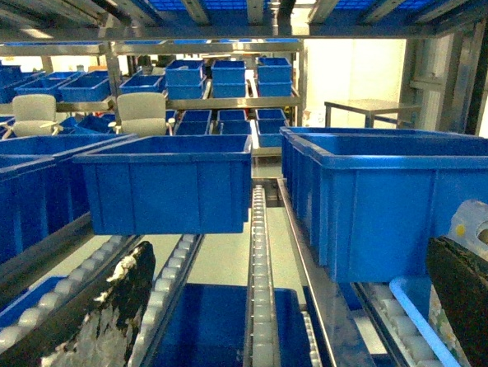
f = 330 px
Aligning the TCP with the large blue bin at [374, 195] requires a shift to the right.
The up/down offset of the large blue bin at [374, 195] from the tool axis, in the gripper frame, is 163mm down.
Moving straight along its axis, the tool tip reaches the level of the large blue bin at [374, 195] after 265mm.
